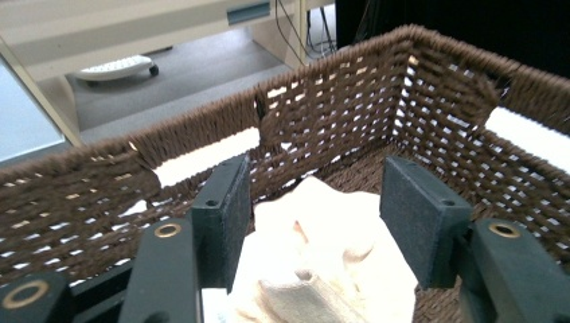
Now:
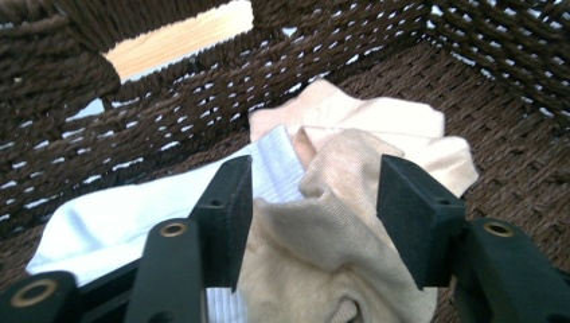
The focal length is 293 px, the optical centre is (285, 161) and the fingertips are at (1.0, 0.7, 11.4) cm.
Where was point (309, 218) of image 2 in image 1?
[302, 295]
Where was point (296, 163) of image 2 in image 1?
[292, 248]
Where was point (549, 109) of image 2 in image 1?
[489, 200]
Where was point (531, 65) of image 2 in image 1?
[469, 168]
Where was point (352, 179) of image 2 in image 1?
[335, 263]
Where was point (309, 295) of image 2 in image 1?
out of view
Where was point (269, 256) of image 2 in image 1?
out of view
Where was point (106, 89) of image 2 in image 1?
[151, 193]
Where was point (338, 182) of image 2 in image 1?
[324, 266]
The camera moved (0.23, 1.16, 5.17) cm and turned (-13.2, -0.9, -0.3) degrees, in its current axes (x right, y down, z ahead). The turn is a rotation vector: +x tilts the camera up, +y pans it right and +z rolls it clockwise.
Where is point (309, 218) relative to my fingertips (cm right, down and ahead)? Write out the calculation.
Match in image 1: (302, 295)
Lens distortion: small
With the camera's turn undone = (302, 295) rotated by (13.2, 0.9, 0.3) degrees = (305, 220)
Parallax in x = 305 - 309 = -4 px, too small to triangulate
Estimated depth ≈ 10.6 cm
Right of the camera = (x - centre x) × depth / focal length = (309 - 285) × 10.6 / 293 = 0.9 cm
Down from the camera = (y - centre y) × depth / focal length = (218 - 161) × 10.6 / 293 = 2.1 cm
Offset = (right, down, depth) - fingertips = (0.9, 2.1, 10.6) - (1.0, 0.7, 11.4) = (-0.1, 1.4, -0.8) cm
Between the fingers? maybe
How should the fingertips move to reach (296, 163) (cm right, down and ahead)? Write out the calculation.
Match in image 1: (292, 248)
Lens distortion: small
With the camera's turn undone = (292, 248) rotated by (13.2, 0.9, 0.3) degrees = (296, 178)
Parallax in y = 178 - 163 = 15 px
Pixels from centre = 178 - 161 = 17 px
Depth = (focal length × move down - pixels from centre × move ahead) / parallax = (293 × 1.16 - 17 × 5.17) / 15 = (339.88 - 87.89) / 15 = 251.99 / 15 = 16.8 cm
Right of the camera = (x - centre x) × depth / focal length = (296 - 285) × 16.8 / 293 = 0.6 cm
Down from the camera = (y - centre y) × depth / focal length = (163 - 161) × 16.8 / 293 = 0.1 cm
Offset = (right, down, depth) - fingertips = (0.6, 0.1, 16.8) - (1.0, 0.7, 11.4) = (-0.4, -0.6, 5.4) cm
Between the fingers? no
